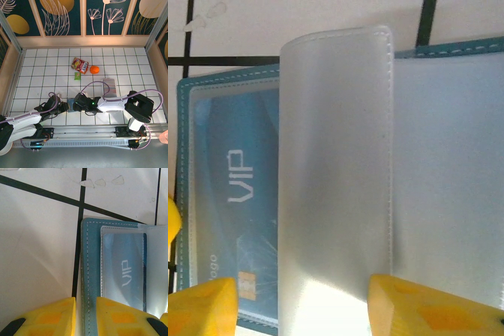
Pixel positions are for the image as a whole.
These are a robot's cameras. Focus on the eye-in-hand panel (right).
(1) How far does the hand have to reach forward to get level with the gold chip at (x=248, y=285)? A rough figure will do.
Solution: 2 cm
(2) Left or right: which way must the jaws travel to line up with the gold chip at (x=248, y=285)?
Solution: left
